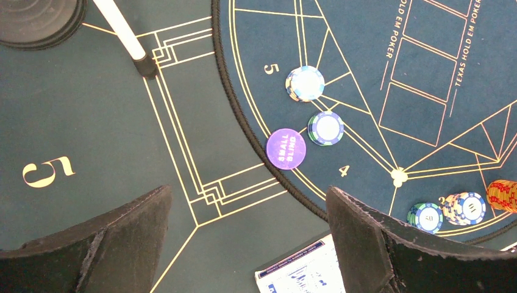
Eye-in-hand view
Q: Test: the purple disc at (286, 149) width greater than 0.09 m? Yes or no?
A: No.
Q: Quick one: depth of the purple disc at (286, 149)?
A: 302 mm.
